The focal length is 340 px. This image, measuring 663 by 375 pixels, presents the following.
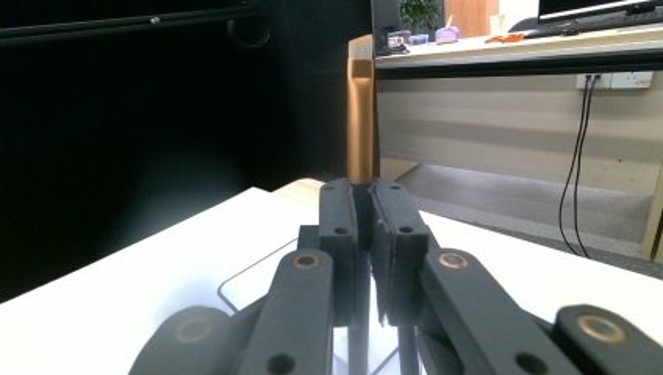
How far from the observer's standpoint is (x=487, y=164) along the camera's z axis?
1385 millimetres

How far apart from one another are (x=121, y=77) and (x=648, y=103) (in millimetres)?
1601

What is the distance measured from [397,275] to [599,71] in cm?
89.6

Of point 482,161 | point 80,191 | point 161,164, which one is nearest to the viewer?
point 80,191

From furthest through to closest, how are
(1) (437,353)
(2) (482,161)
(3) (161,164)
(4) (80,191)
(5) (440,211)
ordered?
(5) (440,211) > (2) (482,161) > (3) (161,164) > (4) (80,191) > (1) (437,353)

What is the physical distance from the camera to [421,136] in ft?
5.109

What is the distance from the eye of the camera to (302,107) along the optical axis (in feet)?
4.747

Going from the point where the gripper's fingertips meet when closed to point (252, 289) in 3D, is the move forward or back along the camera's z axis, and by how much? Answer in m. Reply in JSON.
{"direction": "forward", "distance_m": 0.067}

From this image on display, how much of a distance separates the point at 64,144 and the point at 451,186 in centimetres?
166.3

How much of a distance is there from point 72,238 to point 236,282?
46.97 inches

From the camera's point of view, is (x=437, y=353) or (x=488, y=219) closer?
(x=437, y=353)

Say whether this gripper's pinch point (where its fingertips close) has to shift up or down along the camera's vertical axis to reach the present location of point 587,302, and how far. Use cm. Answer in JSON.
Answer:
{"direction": "down", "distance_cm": 8.5}

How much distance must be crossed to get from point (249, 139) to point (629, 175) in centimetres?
136.2

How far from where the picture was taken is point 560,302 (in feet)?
0.894

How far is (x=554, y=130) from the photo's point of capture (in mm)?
1159

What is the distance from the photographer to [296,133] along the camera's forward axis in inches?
61.00

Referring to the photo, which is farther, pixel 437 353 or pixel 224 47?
pixel 224 47

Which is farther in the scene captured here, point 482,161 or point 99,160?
point 482,161

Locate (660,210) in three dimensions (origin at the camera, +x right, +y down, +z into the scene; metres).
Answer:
(1.042, 0.074, 1.068)

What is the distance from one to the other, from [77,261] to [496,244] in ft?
4.146

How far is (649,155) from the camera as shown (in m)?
1.023

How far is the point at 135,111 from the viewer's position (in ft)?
3.731

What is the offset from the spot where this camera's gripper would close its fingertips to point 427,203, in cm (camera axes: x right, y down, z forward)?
(48.0, 8.0, 160.6)

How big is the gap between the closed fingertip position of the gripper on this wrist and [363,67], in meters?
0.043

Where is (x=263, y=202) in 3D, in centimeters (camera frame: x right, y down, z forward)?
(-9.9, 2.3, 50.2)

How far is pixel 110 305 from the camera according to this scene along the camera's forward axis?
34.3cm

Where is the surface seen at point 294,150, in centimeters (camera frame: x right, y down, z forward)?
(-16.8, -16.7, 158.2)
